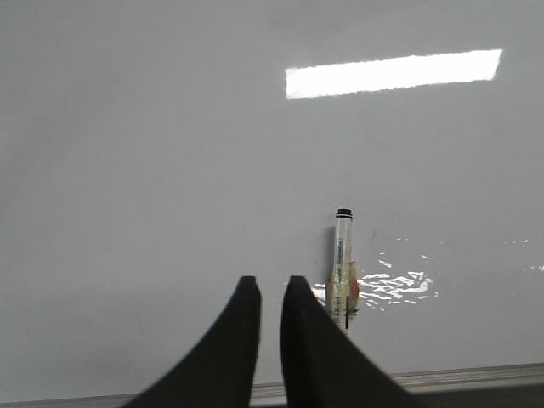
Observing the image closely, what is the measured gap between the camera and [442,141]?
1.455 feet

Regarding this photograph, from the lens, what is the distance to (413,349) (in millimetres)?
390

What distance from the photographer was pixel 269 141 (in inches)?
17.27

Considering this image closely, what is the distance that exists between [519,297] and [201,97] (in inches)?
14.78

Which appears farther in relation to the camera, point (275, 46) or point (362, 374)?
point (275, 46)

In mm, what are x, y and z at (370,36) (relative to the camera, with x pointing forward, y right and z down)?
(472, 109, -169)

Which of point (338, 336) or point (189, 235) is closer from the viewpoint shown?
point (338, 336)

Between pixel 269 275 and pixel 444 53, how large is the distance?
0.311m

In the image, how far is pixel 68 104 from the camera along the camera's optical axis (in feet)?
1.456

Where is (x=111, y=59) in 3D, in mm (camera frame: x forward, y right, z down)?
(457, -174, -138)

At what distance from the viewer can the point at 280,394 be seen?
1.230 feet

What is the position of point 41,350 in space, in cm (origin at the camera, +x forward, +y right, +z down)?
(38.0, -20.8, 14.7)

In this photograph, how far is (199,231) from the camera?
16.22 inches

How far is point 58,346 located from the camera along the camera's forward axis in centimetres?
38.2

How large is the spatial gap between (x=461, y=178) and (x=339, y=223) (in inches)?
5.66

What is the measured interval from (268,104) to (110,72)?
173 millimetres

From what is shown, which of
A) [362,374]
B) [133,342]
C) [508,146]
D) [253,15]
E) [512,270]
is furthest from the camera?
[253,15]

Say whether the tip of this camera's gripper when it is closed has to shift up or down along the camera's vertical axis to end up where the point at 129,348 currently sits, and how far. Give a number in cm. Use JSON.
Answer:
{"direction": "down", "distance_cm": 11.3}

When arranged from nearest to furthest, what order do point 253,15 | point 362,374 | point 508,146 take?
point 362,374, point 508,146, point 253,15

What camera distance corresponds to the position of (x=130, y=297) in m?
0.394

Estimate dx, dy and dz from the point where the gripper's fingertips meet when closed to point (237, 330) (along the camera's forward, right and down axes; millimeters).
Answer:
(-25, -7, -2)

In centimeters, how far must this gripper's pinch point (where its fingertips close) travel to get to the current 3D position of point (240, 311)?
1.8

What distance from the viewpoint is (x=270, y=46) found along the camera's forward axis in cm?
46.6

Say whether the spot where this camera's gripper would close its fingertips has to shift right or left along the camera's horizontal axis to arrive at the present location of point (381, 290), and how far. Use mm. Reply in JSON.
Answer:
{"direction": "right", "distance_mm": 104}

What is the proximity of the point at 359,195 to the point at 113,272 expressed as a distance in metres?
0.252

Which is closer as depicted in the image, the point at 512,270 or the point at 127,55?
the point at 512,270

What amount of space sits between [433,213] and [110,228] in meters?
0.321
